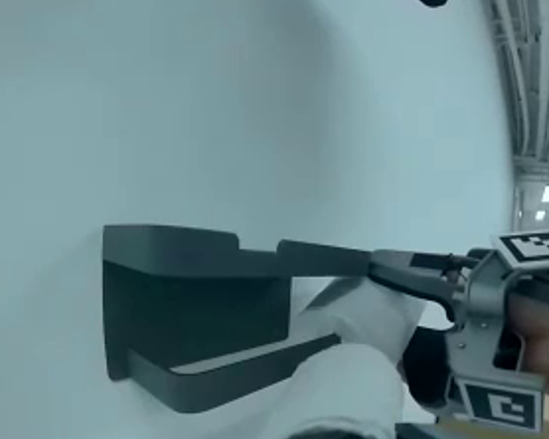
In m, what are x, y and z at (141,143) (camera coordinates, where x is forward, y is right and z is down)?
(0.203, -0.088, -0.050)

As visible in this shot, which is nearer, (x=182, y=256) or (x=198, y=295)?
(x=182, y=256)

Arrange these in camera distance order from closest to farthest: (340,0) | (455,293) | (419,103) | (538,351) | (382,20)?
(538,351)
(455,293)
(340,0)
(382,20)
(419,103)

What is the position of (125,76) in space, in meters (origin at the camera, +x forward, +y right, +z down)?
(0.192, -0.099, -0.091)

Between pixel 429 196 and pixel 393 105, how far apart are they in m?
0.276

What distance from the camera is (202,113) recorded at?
234 millimetres

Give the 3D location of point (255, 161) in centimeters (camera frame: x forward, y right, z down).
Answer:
(27.4, -1.7, -5.1)

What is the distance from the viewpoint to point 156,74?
20.7cm

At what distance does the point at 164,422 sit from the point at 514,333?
0.874 feet

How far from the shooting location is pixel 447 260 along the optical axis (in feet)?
0.676

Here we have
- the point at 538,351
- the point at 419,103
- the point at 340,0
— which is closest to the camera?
the point at 538,351

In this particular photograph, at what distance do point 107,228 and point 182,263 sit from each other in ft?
0.251

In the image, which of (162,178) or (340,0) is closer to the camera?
(162,178)

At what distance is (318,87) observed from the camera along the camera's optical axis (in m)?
0.334

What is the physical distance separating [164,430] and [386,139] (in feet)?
1.559

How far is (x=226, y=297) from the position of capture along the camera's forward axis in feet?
0.815

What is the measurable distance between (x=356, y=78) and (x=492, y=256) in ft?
1.022

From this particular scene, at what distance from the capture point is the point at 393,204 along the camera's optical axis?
0.500 meters

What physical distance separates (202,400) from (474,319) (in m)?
0.177

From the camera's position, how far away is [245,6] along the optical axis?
9.99 inches

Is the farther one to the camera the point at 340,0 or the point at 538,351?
the point at 340,0

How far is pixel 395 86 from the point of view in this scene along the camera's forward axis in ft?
1.597

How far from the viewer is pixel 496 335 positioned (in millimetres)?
139
